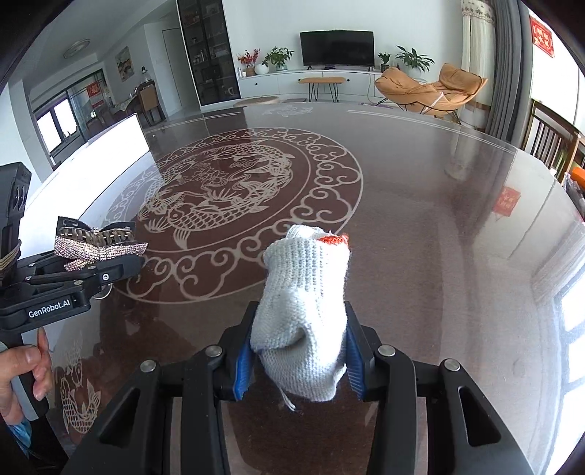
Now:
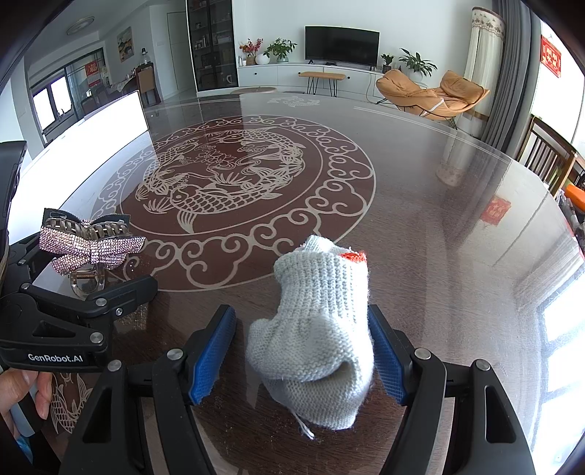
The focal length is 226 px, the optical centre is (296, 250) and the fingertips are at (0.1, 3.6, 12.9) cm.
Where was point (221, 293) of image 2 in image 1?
[209, 304]
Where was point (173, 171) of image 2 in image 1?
[171, 191]
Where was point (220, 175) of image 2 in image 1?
[213, 192]
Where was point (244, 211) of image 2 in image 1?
[233, 226]
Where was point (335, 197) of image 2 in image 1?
[320, 205]
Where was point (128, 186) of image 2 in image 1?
[131, 207]
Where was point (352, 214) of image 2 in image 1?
[335, 220]
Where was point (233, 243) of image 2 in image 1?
[221, 256]
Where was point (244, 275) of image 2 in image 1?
[230, 286]
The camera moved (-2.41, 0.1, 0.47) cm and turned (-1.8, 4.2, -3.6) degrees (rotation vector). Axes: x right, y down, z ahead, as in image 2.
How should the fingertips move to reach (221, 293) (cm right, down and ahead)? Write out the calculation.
Match in image 1: (209, 304)
Lens distortion: too large to triangulate
Depth by eye: about 13.2 cm
Right of the camera: about -4.6 cm
Down from the camera: about 2.7 cm
Offset = (right, down, depth) - fingertips = (-4.6, 2.7, 13.2) - (0.1, 3.6, 12.9) = (-4.7, -0.9, 0.3) cm
Would the fingertips close on that exact spot? maybe
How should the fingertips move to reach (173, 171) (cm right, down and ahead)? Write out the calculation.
Match in image 1: (171, 191)
Lens distortion: large, but it mostly cancels out here
Corrected for the turn = (171, 191) rotated by (1.8, -4.2, 3.6) degrees = (152, 172)
Shift in x = 152 - 173 = -21 px
Pixels from centre = 152 - 296 = -144 px
Depth = (focal length * move right - pixels from centre * move ahead) / shift = (226 * (-2.41) - (-144) * 0.47) / (-21) = (-544.66 - (-67.68)) / (-21) = -476.98 / (-21) = 22.7 cm
Right of the camera: about -14.6 cm
Down from the camera: about -9.3 cm
Offset = (right, down, depth) - fingertips = (-14.6, -9.3, 22.7) - (0.1, 3.6, 12.9) = (-14.7, -12.9, 9.8) cm
Would the fingertips close on that exact spot? no
